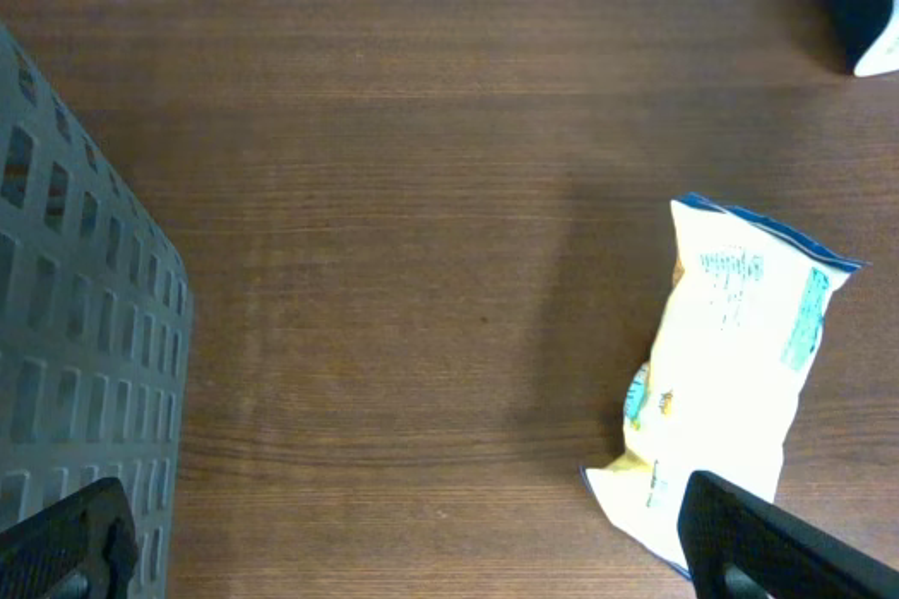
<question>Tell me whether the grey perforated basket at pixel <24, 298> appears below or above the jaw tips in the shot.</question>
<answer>Above.</answer>
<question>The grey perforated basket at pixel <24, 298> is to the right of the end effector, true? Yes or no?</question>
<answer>No.</answer>
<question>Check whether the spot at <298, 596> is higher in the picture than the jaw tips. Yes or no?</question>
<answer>No.</answer>
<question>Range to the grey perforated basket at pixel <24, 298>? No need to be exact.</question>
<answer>182 mm.</answer>
